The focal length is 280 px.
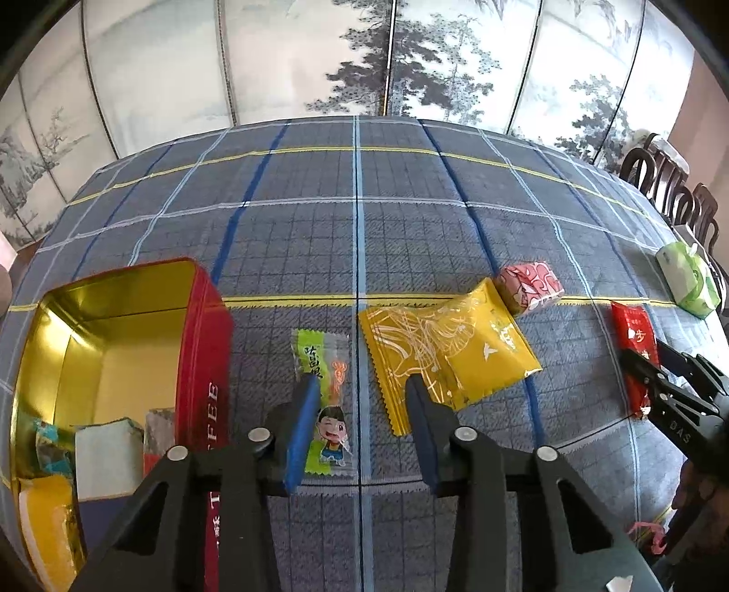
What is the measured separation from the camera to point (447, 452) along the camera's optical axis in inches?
2.69

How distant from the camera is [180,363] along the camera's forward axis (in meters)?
0.095

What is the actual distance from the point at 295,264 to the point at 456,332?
0.117 m

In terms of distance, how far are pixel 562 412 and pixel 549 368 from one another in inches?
1.23

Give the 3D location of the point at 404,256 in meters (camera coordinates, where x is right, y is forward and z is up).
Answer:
(0.030, 0.199, 0.038)

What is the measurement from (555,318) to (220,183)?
33.9 cm

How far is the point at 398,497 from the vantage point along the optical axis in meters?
0.115

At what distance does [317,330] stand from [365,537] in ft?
0.388

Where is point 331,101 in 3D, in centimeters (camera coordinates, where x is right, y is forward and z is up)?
(-9.8, 68.5, 64.0)

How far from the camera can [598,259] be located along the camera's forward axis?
22.0 cm

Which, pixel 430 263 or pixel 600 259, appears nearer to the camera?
pixel 430 263

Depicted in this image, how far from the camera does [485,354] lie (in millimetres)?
139

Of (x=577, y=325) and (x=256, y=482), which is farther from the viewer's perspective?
(x=577, y=325)

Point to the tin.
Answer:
(114, 346)

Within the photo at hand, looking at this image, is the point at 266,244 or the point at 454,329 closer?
the point at 454,329

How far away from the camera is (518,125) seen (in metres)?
0.779

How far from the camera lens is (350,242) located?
0.671 feet

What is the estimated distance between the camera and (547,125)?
2.445 feet
